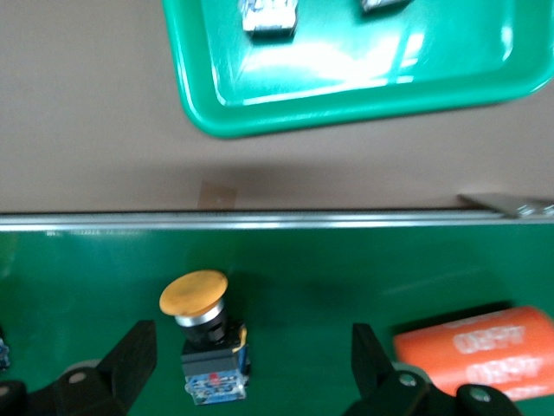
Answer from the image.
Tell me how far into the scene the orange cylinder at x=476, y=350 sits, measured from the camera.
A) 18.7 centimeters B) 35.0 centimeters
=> A
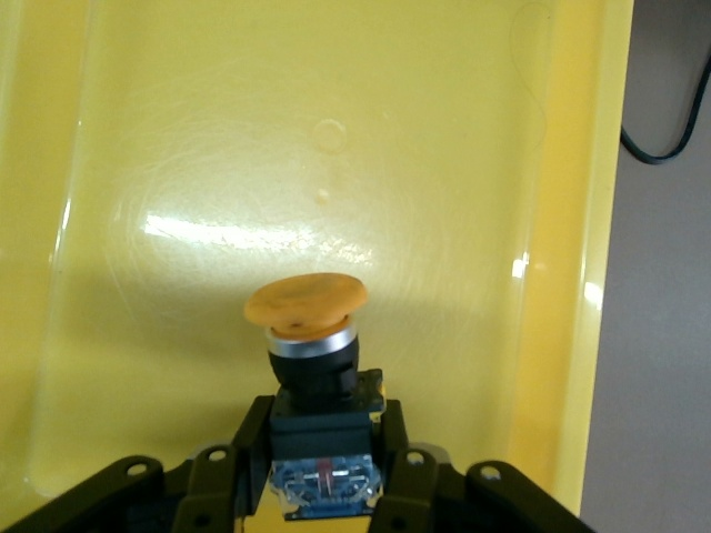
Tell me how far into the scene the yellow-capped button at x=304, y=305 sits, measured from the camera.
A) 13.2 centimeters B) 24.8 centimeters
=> A
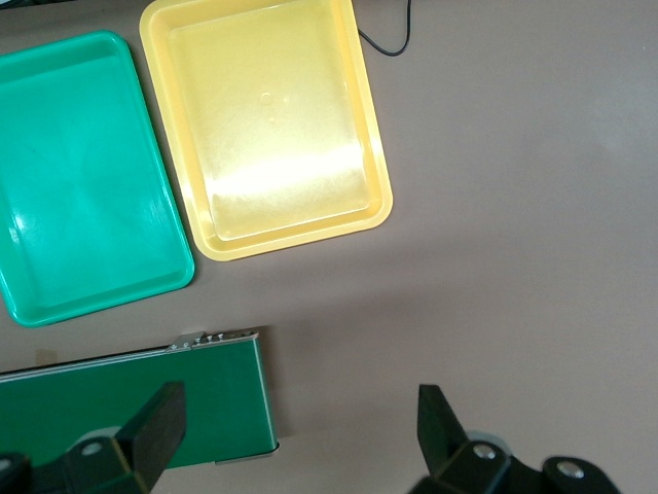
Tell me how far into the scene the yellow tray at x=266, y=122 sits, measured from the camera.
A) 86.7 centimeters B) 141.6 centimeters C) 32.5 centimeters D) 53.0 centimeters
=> D
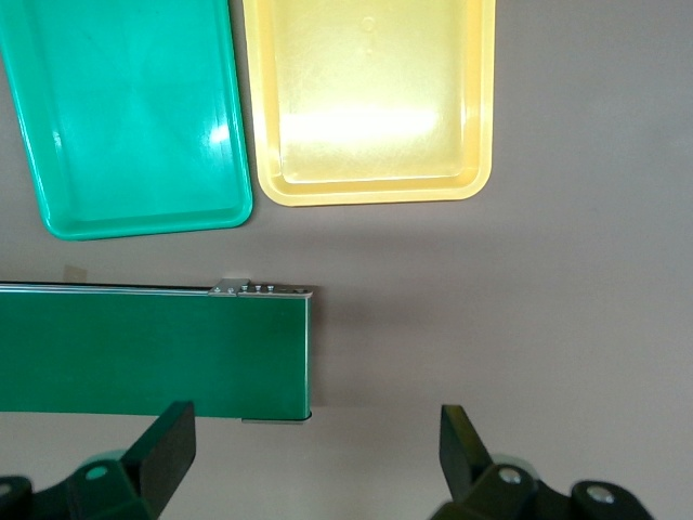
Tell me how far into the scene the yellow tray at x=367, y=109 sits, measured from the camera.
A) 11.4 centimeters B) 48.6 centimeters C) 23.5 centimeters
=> B
